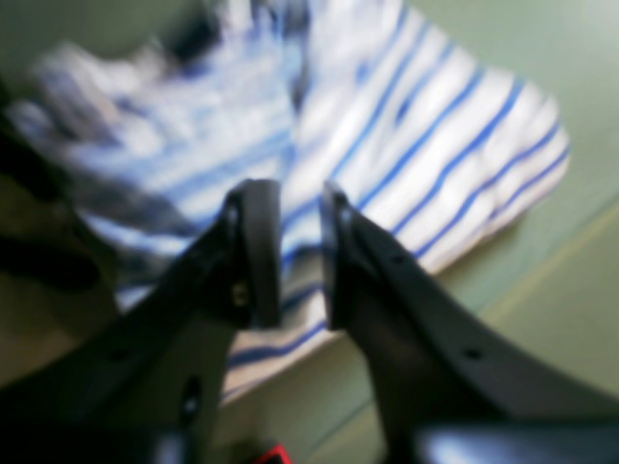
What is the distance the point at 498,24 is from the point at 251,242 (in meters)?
0.237

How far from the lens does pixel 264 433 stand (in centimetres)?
18.3

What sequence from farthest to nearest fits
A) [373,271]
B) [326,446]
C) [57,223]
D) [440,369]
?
[57,223] → [326,446] → [373,271] → [440,369]

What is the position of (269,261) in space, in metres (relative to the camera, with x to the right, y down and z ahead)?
(-0.011, 0.008, 0.097)

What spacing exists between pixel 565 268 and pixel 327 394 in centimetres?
14.2

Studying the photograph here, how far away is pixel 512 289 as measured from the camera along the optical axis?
0.615ft

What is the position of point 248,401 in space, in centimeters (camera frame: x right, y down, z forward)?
(-3.3, 9.0, 18.7)

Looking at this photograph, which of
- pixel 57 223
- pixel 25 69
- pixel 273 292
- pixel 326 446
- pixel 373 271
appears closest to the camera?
pixel 373 271

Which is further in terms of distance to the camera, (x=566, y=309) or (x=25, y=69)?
(x=25, y=69)

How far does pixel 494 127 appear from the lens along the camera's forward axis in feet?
0.524

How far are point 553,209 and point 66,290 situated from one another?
1225 mm

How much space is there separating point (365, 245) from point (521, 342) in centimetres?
14.1

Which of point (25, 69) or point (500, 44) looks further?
point (25, 69)

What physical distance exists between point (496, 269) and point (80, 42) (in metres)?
0.351

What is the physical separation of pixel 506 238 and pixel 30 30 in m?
0.398

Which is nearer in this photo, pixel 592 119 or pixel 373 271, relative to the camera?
pixel 373 271

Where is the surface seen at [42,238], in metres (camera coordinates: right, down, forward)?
(-0.831, 0.019, 1.067)

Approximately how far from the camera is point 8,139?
3.056ft

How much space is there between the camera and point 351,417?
0.592 feet

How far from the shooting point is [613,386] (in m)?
0.172

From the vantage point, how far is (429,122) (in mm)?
159

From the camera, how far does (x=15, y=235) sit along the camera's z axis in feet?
3.531

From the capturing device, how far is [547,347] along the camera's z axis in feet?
0.586
